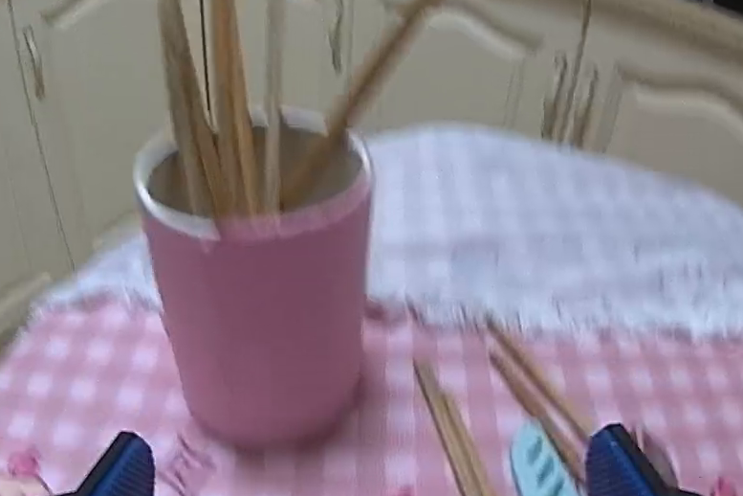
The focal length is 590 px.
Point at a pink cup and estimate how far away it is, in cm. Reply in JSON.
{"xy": [264, 303], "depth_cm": 18.0}
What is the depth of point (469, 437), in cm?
23.9
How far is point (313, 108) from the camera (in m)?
1.117
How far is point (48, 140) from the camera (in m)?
0.986
